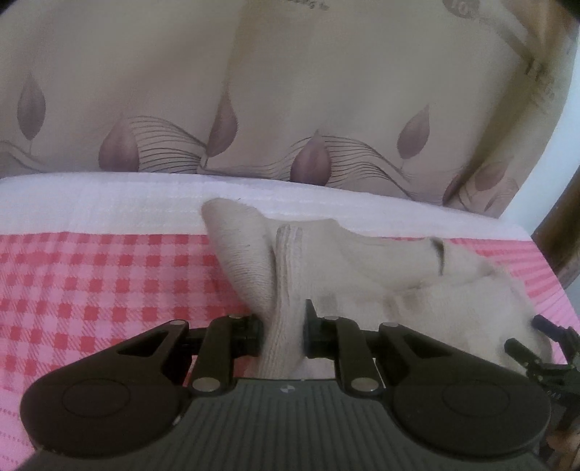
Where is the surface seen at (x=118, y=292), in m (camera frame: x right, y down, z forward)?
(-0.135, 0.043, 0.185)

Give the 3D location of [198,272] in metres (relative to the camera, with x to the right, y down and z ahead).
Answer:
(-0.074, 0.028, 0.221)

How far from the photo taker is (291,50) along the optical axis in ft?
0.699

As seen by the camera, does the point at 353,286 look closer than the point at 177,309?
No

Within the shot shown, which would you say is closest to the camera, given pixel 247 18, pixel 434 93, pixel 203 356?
pixel 203 356

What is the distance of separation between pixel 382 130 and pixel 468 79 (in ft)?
0.526

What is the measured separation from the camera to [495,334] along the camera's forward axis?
0.214m

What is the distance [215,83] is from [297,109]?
94mm

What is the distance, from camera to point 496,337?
210 millimetres

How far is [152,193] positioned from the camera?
10.58 inches

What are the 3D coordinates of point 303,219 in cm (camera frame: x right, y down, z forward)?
(1.9, -2.3, 30.0)

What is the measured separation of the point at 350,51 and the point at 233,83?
129 mm

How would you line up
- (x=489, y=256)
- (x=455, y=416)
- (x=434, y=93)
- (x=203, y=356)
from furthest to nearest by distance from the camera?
1. (x=489, y=256)
2. (x=434, y=93)
3. (x=203, y=356)
4. (x=455, y=416)

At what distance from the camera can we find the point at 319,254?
0.244 metres

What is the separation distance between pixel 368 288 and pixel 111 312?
0.719 ft

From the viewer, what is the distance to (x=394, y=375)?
0.072 metres

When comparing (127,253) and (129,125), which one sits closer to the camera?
(127,253)

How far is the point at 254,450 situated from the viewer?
3.9 centimetres

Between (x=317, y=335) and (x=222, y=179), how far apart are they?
25.3 centimetres

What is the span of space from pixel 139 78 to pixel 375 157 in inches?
12.43

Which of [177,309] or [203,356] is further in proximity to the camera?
[177,309]

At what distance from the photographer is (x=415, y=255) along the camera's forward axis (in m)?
0.298

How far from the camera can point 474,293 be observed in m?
0.252
